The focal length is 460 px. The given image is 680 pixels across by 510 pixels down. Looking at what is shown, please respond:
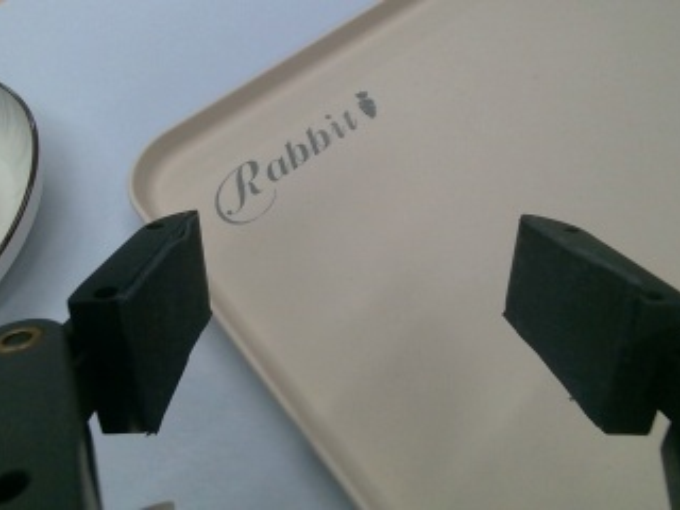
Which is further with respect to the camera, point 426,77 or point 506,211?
point 426,77

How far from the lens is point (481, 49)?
0.256 meters

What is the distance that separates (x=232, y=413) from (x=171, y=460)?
0.026m

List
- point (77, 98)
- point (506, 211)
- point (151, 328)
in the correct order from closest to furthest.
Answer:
1. point (151, 328)
2. point (506, 211)
3. point (77, 98)

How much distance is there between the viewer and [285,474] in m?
0.156

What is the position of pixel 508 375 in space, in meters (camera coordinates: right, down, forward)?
(0.061, 0.043, 0.168)

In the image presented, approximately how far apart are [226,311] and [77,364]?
0.115 metres

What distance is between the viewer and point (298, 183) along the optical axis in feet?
0.717

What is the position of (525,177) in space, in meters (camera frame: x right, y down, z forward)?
(0.084, -0.035, 0.211)

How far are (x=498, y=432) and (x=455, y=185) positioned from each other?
0.106 metres

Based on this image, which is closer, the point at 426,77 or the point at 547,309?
the point at 547,309

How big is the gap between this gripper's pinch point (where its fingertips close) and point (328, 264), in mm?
89

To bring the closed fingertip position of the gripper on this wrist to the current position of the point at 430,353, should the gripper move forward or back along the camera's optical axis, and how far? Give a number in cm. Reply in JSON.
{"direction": "forward", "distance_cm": 6.6}

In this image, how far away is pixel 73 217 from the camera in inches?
8.70

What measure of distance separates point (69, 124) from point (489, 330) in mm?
246

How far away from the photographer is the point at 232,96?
0.779ft

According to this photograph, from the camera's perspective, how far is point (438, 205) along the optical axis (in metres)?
0.207

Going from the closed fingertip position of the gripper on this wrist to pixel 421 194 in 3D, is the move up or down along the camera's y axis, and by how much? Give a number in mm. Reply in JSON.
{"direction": "up", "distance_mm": 23}

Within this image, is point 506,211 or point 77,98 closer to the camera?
point 506,211

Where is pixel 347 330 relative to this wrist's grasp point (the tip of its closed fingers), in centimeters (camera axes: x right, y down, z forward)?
(0.1, 3.4, 7.3)

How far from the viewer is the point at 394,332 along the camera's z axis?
0.179m

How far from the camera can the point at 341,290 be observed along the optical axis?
189 millimetres

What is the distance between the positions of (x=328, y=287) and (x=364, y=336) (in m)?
0.026

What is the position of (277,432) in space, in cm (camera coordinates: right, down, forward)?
(-2.2, 6.3, 16.4)

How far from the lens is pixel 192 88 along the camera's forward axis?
263 mm

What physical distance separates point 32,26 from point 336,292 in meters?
0.293

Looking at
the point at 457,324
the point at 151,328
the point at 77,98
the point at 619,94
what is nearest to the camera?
the point at 151,328
